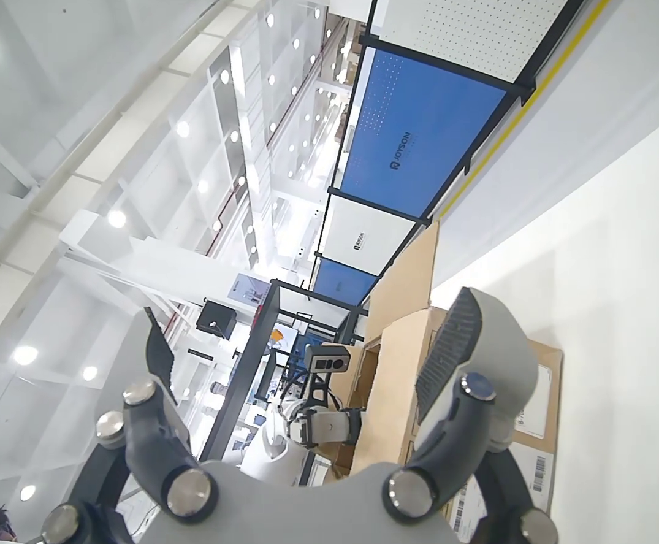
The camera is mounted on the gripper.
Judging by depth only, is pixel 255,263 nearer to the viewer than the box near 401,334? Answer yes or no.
No
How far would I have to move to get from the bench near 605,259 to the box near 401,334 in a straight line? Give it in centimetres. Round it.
My estimate is 23 cm.
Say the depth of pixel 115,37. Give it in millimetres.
It's 3271 mm away.
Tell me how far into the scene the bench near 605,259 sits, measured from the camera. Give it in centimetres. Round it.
Close to 31 cm.
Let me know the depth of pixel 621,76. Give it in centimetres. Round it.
115 cm, roughly.
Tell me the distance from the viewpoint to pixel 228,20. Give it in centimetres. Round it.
Somewhere near 399 cm.
